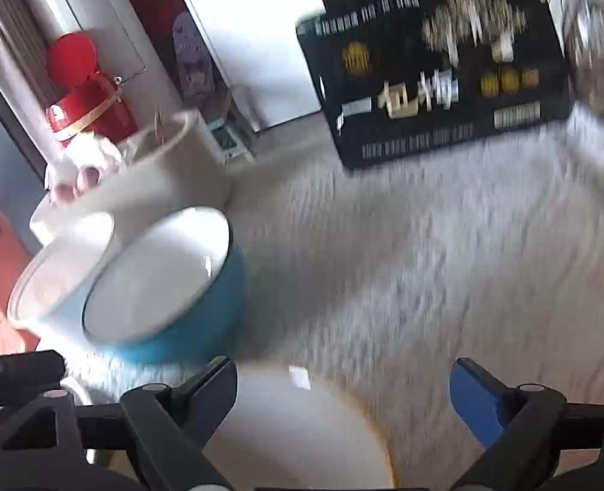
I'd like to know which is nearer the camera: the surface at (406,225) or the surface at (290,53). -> surface at (406,225)
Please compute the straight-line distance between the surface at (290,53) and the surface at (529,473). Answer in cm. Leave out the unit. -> 165.1
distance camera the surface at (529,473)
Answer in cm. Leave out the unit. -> 5.9
